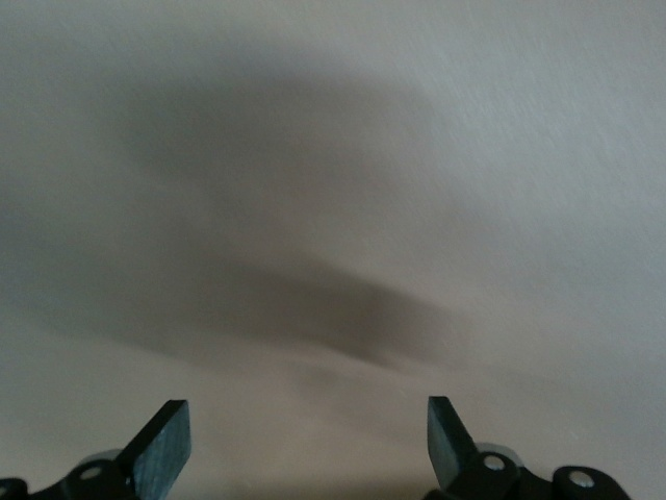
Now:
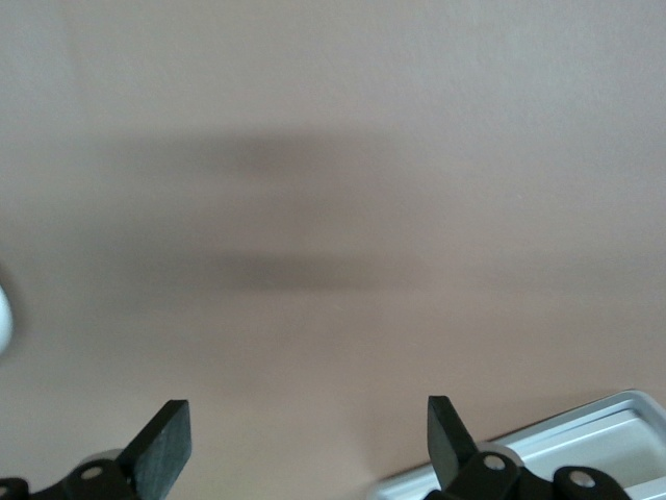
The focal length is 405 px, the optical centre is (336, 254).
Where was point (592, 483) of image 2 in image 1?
on the gripper
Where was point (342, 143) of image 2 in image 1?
[354, 287]
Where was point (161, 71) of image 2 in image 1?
[84, 59]
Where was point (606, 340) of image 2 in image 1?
out of view
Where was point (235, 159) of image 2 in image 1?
[170, 247]
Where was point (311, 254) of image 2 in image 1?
[246, 416]
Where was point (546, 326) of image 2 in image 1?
out of view
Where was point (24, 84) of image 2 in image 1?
out of view
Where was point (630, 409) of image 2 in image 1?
out of view
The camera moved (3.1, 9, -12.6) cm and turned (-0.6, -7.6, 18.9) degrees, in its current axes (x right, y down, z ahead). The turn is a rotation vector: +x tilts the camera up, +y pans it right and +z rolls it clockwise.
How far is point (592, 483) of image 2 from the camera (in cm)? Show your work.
Same point in image 1: it moves with the camera, so can't triangulate
Depth ≈ 9.2 cm
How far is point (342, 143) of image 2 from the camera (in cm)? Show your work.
Same point in image 1: (354, 287)
Lens distortion: small
Without the rotation = (354, 287) rotated by (0.6, 7.6, -18.9) degrees = (417, 267)
Disparity in y = 267 - 143 = 124 px
Pixels from centre = 267 - 254 = 13 px
Depth = (focal length × move down - pixels from centre × move ahead) / disparity = (405 × 9 - 13 × (-12.6)) / 124 = (3645 - (-163.8)) / 124 = 3808.8 / 124 = 30.7 cm
